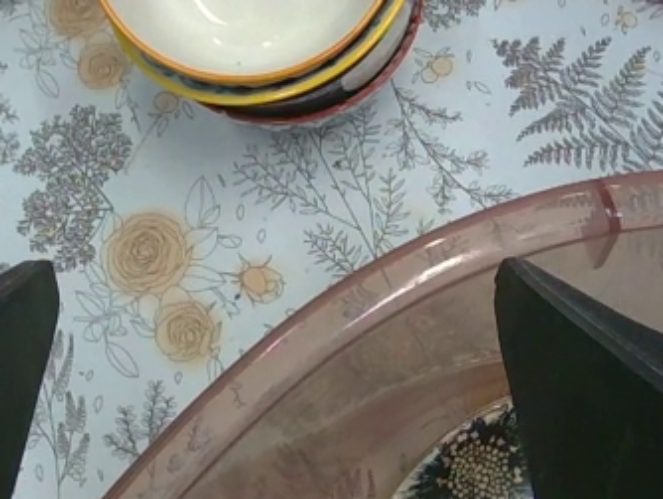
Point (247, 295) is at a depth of 346 mm.
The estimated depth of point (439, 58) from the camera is 371 mm.
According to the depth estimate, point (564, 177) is 349 mm from the camera.
